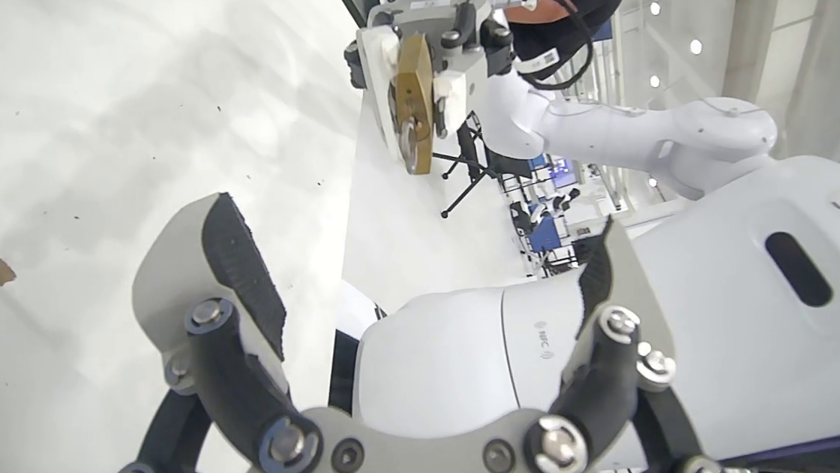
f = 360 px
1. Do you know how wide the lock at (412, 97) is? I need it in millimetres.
14 millimetres
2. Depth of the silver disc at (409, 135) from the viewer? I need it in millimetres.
138 millimetres
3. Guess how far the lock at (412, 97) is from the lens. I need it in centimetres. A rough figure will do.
13 centimetres
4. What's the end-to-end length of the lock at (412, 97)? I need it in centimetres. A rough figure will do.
5 centimetres
